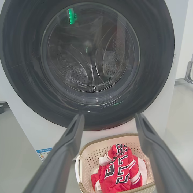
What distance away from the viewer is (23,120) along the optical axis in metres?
0.445

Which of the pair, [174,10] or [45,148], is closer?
[174,10]

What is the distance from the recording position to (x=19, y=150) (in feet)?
2.121

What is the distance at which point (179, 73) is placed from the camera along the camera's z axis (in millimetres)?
1033

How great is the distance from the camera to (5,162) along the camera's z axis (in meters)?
0.587

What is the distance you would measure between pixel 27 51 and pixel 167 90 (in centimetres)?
45.2

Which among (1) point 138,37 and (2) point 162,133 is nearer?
(1) point 138,37

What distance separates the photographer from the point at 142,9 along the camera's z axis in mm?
334

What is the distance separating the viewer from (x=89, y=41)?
406 millimetres

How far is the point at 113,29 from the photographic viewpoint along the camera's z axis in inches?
15.30

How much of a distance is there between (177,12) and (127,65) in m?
0.197

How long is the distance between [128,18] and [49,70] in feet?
0.885

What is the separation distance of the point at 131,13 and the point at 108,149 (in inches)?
18.85

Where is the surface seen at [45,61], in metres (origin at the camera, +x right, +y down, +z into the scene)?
(-0.146, -0.102, 0.395)

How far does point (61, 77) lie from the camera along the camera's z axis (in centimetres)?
43.3

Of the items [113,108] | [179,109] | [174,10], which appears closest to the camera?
[174,10]

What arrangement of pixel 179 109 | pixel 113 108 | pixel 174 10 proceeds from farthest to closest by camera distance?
pixel 179 109
pixel 113 108
pixel 174 10

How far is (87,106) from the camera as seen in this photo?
1.518 feet

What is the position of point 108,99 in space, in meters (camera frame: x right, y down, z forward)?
(0.045, 0.011, 0.468)

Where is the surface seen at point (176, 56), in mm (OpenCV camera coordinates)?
(253, -126, 396)

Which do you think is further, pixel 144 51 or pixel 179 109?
pixel 179 109

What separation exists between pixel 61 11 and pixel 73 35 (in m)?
0.063

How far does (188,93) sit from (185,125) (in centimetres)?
46.8
